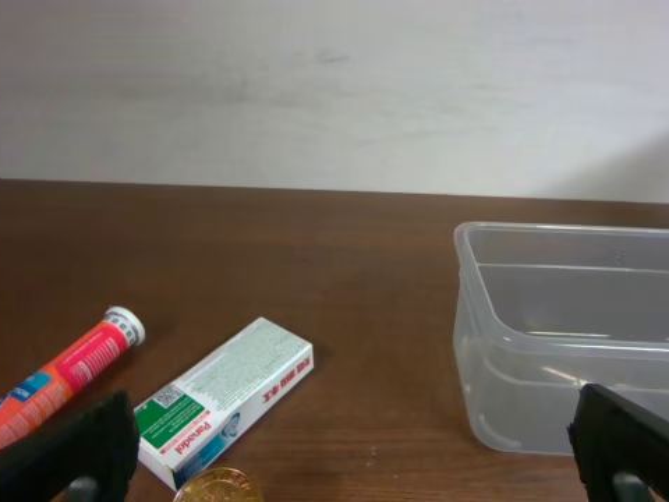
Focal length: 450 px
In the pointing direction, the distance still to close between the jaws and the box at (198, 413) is 13 centimeters.
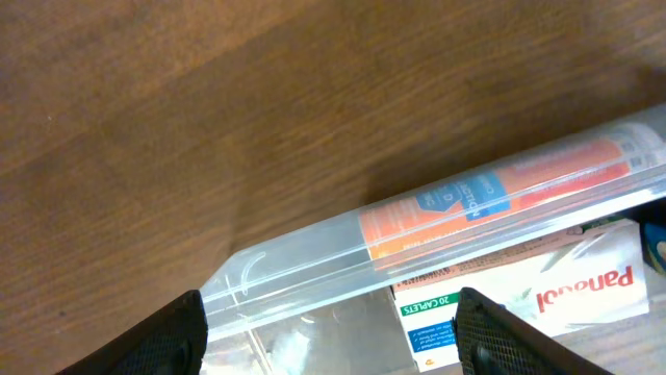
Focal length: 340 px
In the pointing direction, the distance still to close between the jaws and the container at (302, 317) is 8 centimeters.
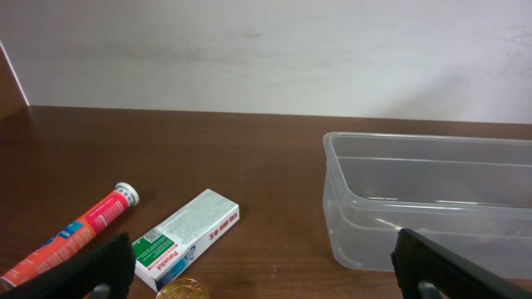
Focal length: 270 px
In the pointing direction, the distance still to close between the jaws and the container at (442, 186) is 24 centimeters.
